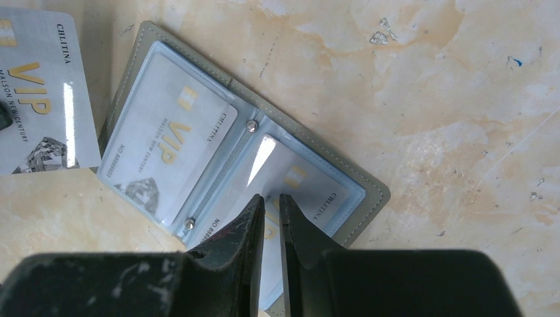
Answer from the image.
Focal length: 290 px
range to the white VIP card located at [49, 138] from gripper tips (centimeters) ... 12.5
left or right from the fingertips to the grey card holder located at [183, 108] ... left
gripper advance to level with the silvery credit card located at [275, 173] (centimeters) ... 1.2
